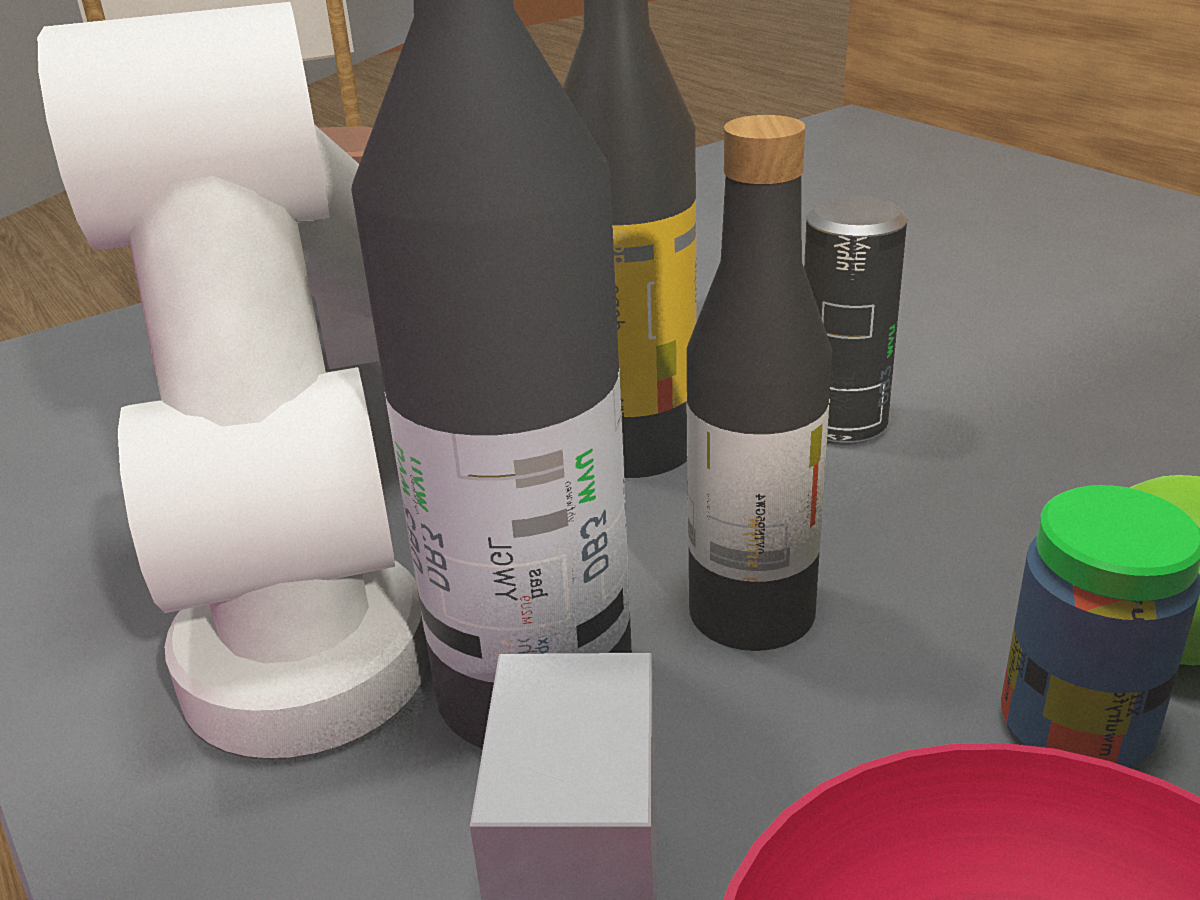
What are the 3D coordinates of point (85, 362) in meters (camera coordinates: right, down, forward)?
(-0.361, -0.061, 0.817)

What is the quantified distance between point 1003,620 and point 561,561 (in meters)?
0.23

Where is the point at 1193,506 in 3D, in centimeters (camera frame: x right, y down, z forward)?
(24.4, 2.3, 48.0)

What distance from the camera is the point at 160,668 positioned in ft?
1.77

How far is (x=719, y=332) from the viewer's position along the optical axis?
461 mm

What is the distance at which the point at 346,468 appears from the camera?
44.5 cm

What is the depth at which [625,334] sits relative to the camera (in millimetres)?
610

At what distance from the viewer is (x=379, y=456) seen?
69.1cm

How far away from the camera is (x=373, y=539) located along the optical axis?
0.46m

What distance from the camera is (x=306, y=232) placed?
50.9 centimetres

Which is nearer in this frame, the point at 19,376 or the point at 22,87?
the point at 19,376

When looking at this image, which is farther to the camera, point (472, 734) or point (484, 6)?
point (472, 734)

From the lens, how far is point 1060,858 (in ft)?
1.31

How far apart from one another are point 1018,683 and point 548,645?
187mm

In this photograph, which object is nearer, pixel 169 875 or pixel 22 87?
pixel 169 875

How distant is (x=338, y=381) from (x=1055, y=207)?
72.9 centimetres

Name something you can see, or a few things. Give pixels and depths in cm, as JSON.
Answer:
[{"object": "jar", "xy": [1102, 623], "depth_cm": 41.8}, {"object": "can", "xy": [857, 306], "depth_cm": 62.6}]

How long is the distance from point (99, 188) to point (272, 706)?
210 mm
